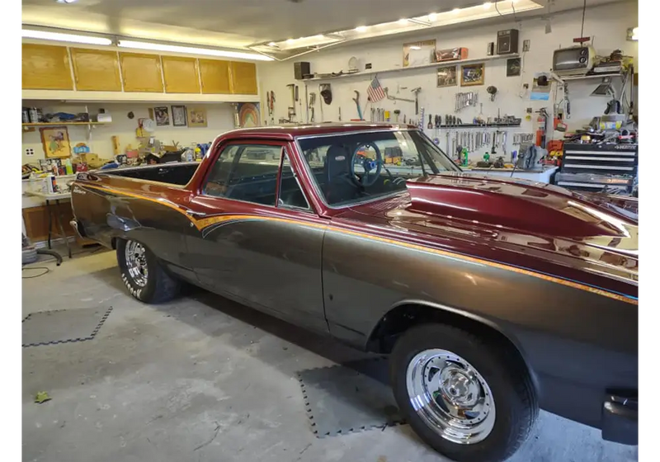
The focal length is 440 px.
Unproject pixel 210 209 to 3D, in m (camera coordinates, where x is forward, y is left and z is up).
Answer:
(3.08, 0.83, 0.15)

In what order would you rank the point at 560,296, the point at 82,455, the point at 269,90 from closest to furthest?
the point at 560,296 → the point at 82,455 → the point at 269,90

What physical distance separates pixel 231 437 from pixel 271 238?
3.69 feet

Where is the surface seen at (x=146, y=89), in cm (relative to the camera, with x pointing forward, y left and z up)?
(723, 301, 232)

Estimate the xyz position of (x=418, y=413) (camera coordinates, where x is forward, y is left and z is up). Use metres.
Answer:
(2.25, -0.45, -0.93)

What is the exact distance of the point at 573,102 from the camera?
5.55 metres

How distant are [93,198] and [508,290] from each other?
3971 millimetres

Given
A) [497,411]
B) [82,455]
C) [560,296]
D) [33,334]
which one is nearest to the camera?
[560,296]

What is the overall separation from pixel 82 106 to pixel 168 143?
5.05 feet

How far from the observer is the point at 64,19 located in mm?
5551

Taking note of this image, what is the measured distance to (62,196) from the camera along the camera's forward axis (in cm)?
559

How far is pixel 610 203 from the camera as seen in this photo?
8.23ft

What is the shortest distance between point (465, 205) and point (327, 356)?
1.48 meters

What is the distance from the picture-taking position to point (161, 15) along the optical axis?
17.8 ft

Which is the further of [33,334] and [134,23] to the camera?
[134,23]

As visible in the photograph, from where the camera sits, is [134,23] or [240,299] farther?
[134,23]

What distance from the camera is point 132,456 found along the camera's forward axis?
89.1 inches

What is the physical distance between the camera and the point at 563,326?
1.64 meters

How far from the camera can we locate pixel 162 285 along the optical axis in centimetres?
399

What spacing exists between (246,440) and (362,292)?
1016 millimetres

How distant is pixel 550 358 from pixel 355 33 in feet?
20.3

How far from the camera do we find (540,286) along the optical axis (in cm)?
168

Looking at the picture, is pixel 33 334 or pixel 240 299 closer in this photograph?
pixel 240 299
